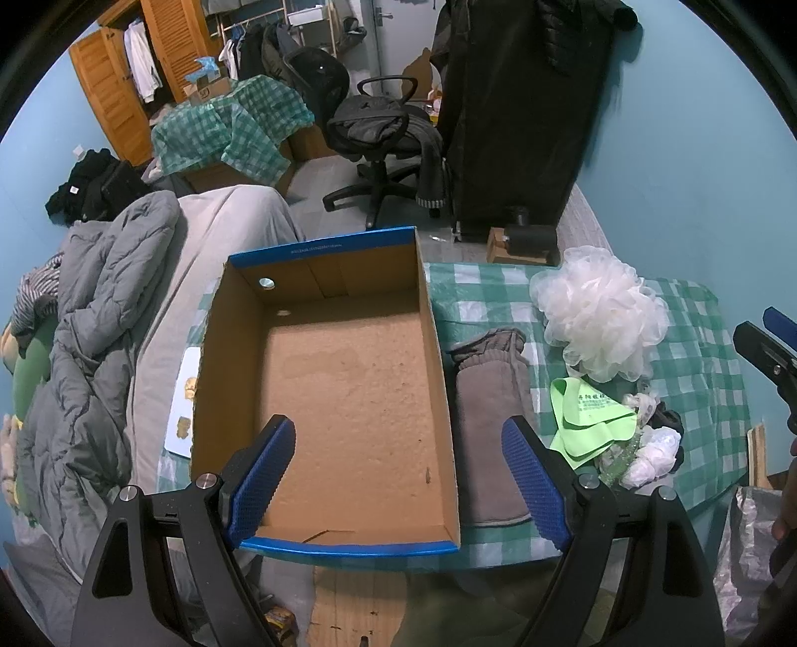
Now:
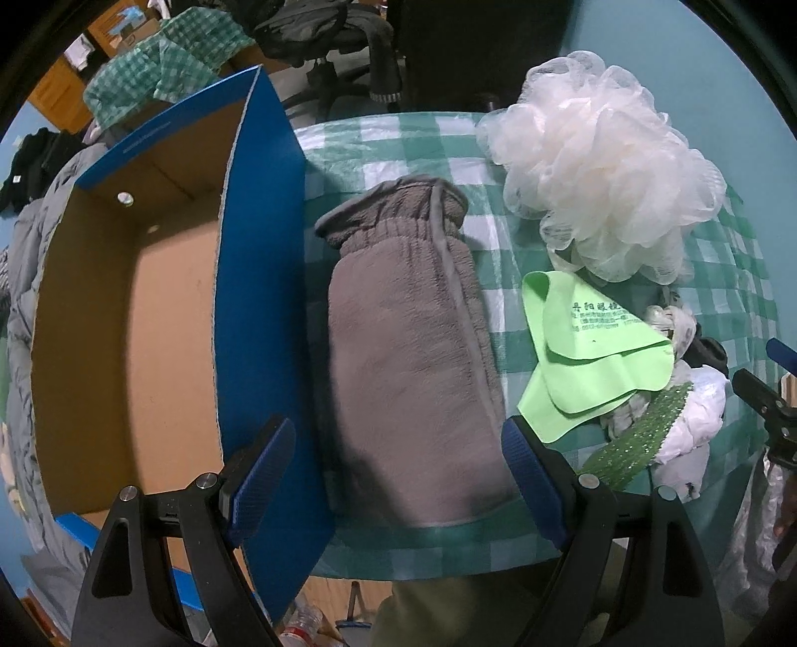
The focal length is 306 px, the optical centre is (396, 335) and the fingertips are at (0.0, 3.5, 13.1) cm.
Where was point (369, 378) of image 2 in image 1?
[482, 431]
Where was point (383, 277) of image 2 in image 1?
[490, 382]
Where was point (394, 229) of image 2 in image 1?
[494, 356]
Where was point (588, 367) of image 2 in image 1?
[586, 430]
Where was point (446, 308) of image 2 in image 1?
[516, 399]
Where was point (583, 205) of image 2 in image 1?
[587, 342]
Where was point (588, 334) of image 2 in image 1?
[586, 412]
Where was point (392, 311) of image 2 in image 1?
[494, 400]
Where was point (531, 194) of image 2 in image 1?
[560, 334]
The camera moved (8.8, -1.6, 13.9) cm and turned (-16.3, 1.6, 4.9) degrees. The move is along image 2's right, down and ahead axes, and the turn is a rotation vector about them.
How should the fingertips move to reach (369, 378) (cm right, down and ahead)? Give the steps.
In image 1: (482, 431)
Lens distortion: too large to triangulate
Estimated depth ≈ 15.0 cm
Right of the camera = (x - centre x) × depth / focal length = (369 - 396) × 15.0 / 306 = -1.3 cm
Down from the camera = (y - centre y) × depth / focal length = (378 - 335) × 15.0 / 306 = 2.1 cm
From the fingertips = (right, down, depth) - fingertips = (-1.3, 2.1, 15.0) - (0.0, 3.5, 13.1) = (-1.3, -1.4, 1.9) cm
Between the fingers? no
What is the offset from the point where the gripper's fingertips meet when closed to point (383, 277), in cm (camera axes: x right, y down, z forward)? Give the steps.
In image 1: (490, 382)
Lens distortion: small
With the camera's turn undone = (490, 382) rotated by (16.3, -1.6, -4.9) degrees = (481, 287)
Disparity in x = 481 - 383 = 98 px
Pixels from centre = 481 - 396 = 85 px
Depth = (focal length × move right - pixels from centre × move ahead) / disparity = (306 × 8.8 - 85 × 13.9) / 98 = (2692.8 - 1181.5) / 98 = 1511.3 / 98 = 15.4 cm
Right of the camera = (x - centre x) × depth / focal length = (383 - 396) × 15.4 / 306 = -0.7 cm
Down from the camera = (y - centre y) × depth / focal length = (277 - 335) × 15.4 / 306 = -2.9 cm
From the fingertips = (right, down, depth) - fingertips = (-0.7, -2.9, 15.4) - (0.0, 3.5, 13.1) = (-0.7, -6.4, 2.3) cm
Between the fingers? no
